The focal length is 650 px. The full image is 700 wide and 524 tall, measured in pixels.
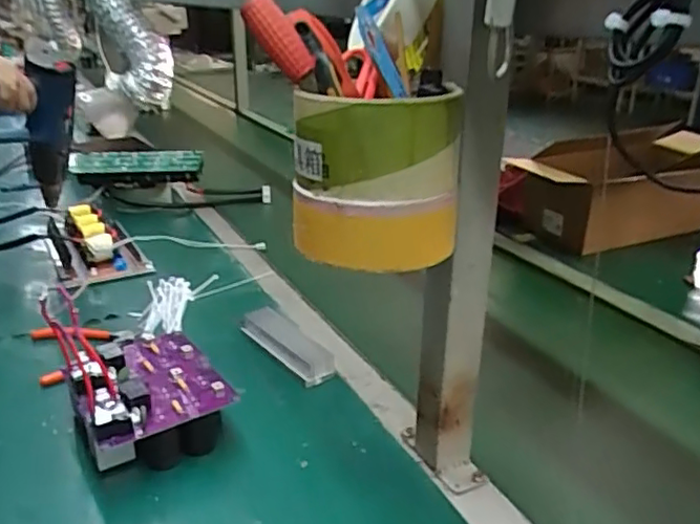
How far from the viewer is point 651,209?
118.1 cm

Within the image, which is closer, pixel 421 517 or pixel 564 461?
pixel 421 517

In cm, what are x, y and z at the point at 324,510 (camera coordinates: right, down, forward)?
(-2.3, 22.6, 58.4)

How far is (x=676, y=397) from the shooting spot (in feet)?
2.774

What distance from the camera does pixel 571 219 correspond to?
1.190 metres

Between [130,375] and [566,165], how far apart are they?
39.11 inches

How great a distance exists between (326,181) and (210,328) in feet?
1.592

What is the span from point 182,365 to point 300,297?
303 mm

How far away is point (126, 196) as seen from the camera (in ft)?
4.227

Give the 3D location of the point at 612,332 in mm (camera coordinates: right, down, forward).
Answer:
(384, 104, 954)

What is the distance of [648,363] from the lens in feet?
2.933

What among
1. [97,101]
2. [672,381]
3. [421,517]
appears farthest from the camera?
[97,101]

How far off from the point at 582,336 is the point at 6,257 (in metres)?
0.907

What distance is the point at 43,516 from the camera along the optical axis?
56.9 cm

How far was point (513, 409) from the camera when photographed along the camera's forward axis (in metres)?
0.767

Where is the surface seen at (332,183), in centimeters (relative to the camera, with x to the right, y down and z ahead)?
(-1.3, -5.5, 45.4)

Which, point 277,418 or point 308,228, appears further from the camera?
point 277,418

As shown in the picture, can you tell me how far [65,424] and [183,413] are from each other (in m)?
0.150

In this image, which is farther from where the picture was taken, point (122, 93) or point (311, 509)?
point (122, 93)

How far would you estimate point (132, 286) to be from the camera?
0.996 m

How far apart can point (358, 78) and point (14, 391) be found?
547 millimetres

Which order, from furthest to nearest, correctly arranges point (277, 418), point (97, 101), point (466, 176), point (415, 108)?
point (97, 101) → point (277, 418) → point (466, 176) → point (415, 108)

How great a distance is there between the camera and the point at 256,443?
67.1cm
